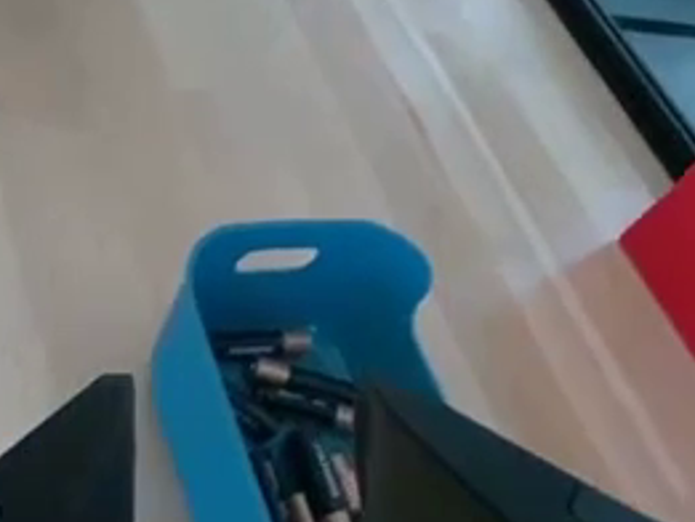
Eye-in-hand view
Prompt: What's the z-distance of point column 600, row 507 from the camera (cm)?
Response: The camera depth at point column 600, row 507 is 7.6 cm.

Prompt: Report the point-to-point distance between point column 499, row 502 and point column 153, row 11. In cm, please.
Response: The distance separating point column 499, row 502 and point column 153, row 11 is roughly 39.3 cm.

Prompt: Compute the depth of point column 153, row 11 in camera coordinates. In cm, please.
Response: The estimated depth of point column 153, row 11 from the camera is 42.4 cm.

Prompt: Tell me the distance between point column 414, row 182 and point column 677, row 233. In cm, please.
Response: A string stretched from point column 414, row 182 to point column 677, row 233 would measure 14.0 cm.

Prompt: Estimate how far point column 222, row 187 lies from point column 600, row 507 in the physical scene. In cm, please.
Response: In the real scene, point column 600, row 507 and point column 222, row 187 are separated by 31.6 cm, point to point.

